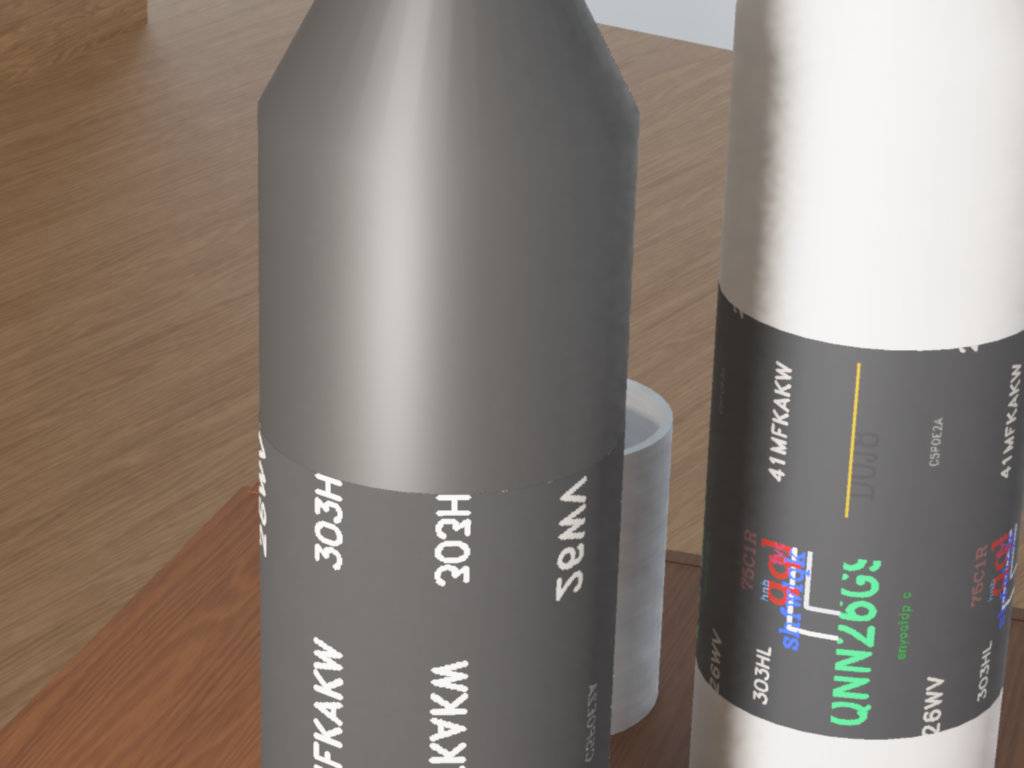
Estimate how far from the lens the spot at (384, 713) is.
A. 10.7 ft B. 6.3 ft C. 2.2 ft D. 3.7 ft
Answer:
C
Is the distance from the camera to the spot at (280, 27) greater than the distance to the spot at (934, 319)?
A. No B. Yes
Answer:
B
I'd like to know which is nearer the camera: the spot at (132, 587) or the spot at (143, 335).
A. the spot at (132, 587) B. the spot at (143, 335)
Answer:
A
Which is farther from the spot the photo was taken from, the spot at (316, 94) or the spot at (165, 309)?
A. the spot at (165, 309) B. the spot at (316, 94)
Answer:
A
